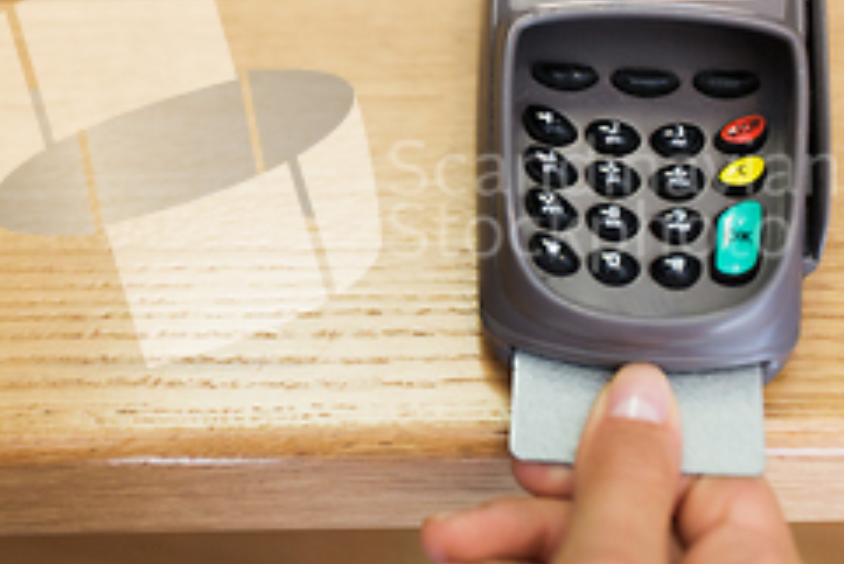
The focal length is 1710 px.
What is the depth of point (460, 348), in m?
0.467
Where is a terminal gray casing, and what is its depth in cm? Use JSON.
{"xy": [684, 50], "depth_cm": 48.6}
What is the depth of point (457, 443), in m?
0.453
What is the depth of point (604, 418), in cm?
43.9
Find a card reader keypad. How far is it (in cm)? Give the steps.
Position in the image: (646, 176)
Edge pixels: (523, 148), (765, 208)
Apparent size = √((765 - 523)² + (208 - 148)²) = 249 px
True size ≈ 6.8 cm
Depth = focal length × true size / apparent size = 1710 × 6.8 / 249 = 46.7 cm
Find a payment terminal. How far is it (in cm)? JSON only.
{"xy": [656, 85], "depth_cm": 48.0}
